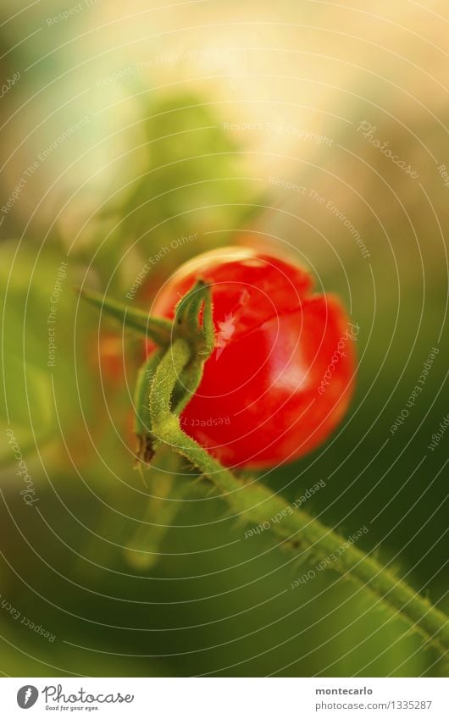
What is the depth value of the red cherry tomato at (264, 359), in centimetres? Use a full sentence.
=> Relative to the camera, the red cherry tomato at (264, 359) sits at a depth of 11.8 centimetres.
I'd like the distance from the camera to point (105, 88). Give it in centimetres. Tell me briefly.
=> Along the camera's viewing axis, point (105, 88) is 15.1 centimetres out.
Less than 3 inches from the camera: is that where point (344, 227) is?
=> No.
